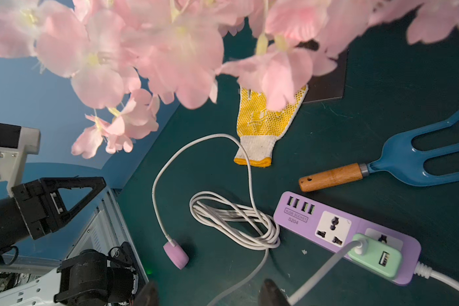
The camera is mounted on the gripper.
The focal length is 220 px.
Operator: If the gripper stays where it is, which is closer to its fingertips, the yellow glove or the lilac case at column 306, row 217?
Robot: the lilac case
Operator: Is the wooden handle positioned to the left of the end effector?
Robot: no
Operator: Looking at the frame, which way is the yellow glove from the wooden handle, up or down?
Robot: up
